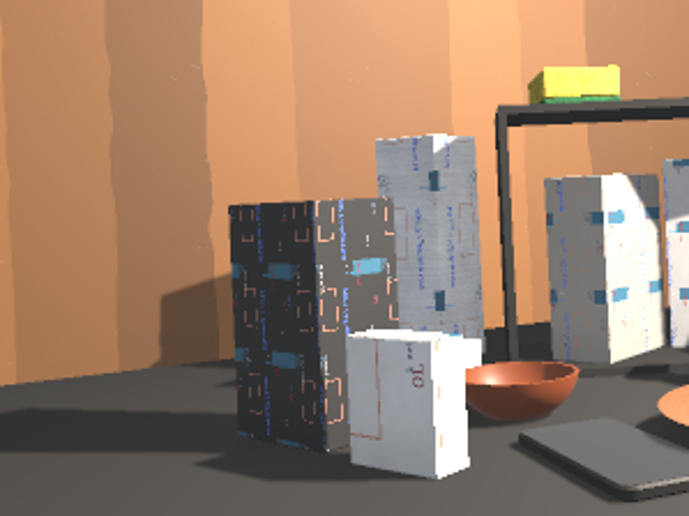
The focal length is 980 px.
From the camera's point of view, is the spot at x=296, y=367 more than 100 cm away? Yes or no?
no

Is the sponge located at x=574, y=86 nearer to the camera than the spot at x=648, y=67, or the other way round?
the sponge located at x=574, y=86

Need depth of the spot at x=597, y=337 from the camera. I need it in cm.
82.6 cm

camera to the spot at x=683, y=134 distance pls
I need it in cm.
137.3 cm

